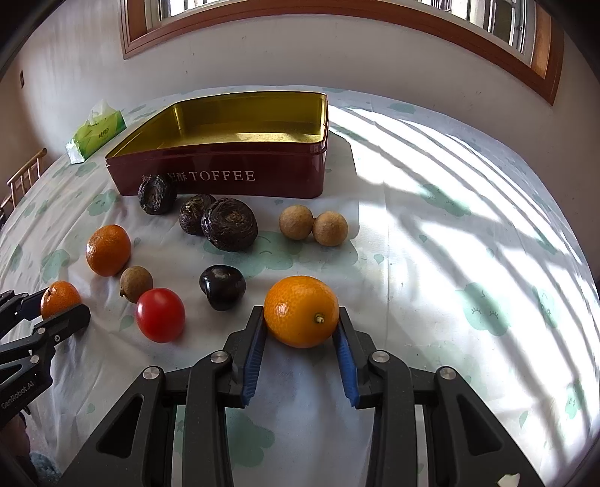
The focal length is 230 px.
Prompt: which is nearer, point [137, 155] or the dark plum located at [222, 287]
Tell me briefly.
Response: The dark plum located at [222, 287] is closest.

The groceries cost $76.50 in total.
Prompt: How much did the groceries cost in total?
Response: The groceries cost $76.50 in total.

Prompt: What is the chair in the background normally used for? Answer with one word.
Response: Sitting

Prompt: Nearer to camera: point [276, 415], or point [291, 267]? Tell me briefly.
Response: Point [276, 415].

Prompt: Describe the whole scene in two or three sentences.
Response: A black gripper reaches over a table covered with a white cloth with pale green patterns, its jaws on either side of an orange fruit. Around it are a red tomato, smaller orange fruits, round brown fruits and dark wrinkled ones, with an open dark red tin behind them. Sunlight casts striped shadows across the right side of the table, and a second gripper holds a small orange fruit at the left.

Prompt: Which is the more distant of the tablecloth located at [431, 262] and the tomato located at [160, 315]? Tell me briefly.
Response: That would be the tablecloth.

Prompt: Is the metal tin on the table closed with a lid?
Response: No, it is open.

